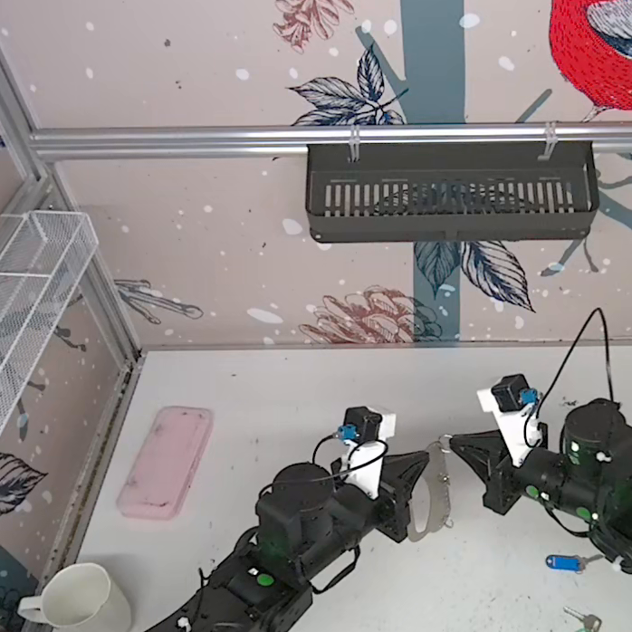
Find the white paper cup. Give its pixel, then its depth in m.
(79, 591), 0.828 m
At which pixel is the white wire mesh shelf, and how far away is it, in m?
(11, 303), 0.879 m
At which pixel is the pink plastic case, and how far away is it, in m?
(158, 485), 1.030 m
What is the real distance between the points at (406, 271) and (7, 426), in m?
0.678
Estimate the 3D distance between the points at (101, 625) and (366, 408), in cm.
44.3
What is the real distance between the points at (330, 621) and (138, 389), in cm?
58.6
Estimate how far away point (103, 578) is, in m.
0.834
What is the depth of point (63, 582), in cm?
83.5
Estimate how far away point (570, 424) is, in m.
0.631
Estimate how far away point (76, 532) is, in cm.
106.0
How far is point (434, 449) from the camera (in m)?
0.785
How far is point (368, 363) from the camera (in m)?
1.270
